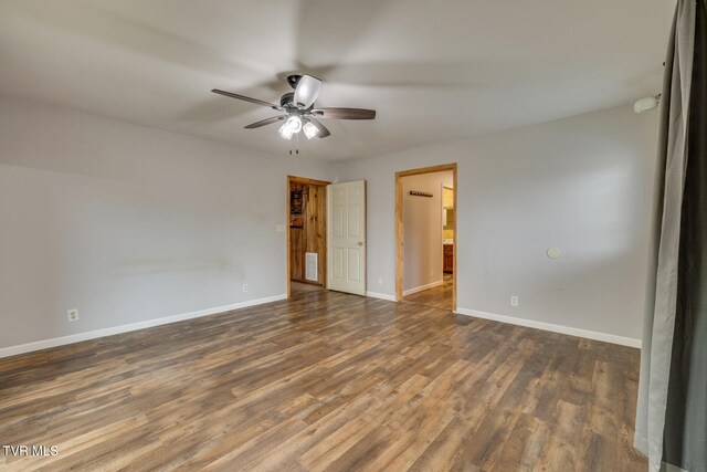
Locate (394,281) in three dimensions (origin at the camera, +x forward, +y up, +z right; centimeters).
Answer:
(495, -75, 69)

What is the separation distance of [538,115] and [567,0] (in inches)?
72.1

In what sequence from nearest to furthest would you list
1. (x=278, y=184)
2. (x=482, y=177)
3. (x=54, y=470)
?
(x=54, y=470) → (x=482, y=177) → (x=278, y=184)

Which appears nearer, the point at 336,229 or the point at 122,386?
the point at 122,386

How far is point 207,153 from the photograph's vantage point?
411cm

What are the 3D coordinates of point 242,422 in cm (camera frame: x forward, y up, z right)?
(186, -117, -69)

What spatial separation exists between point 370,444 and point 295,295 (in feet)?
12.7

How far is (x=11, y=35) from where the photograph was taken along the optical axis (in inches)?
75.3

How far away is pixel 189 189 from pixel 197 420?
2.99 m

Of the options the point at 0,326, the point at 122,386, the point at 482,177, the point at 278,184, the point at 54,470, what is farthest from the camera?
the point at 278,184

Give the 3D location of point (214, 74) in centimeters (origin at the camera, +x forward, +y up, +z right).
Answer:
(239, 129, -111)

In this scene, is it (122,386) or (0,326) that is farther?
(0,326)

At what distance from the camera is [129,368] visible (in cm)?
258

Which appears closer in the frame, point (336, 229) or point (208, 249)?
point (208, 249)

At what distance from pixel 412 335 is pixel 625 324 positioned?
2.15m

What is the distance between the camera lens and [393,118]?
11.0ft

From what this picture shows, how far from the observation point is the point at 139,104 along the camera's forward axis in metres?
2.94

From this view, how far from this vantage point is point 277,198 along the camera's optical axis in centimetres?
491

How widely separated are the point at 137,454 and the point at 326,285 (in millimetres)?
4414

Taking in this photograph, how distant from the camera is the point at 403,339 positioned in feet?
10.5

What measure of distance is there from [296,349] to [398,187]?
9.88ft

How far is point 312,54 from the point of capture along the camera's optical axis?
6.89 ft

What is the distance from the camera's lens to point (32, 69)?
230 centimetres
